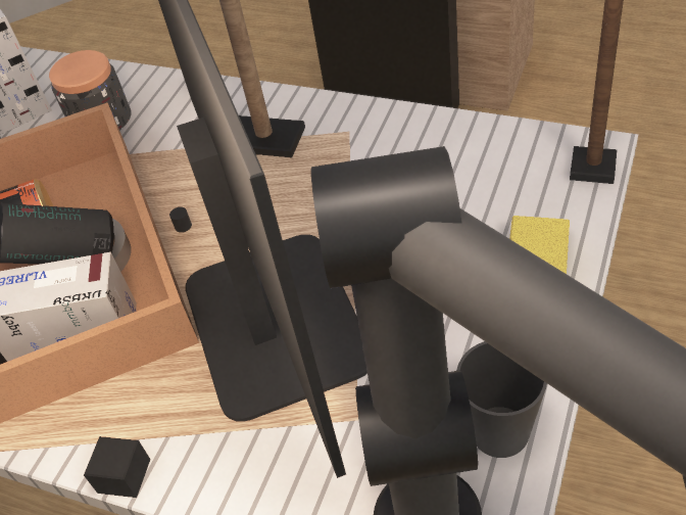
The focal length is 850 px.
**Question:** Quick check: how far is the block near column 117, row 467 from the cup near column 500, row 394? Answer in centimeters. Reply in plain English.
**Answer:** roughly 37.6 cm

**Question:** Work out how far the block near column 117, row 467 is from the camera's viewpoint. Answer in centimeters. Reply in plain English.
**Answer:** I'd say 82.0 cm.

**Question:** From the viewpoint of this shot, is the monitor near column 223, row 330 under 200 cm away? (Y/N)
**Answer:** Y.

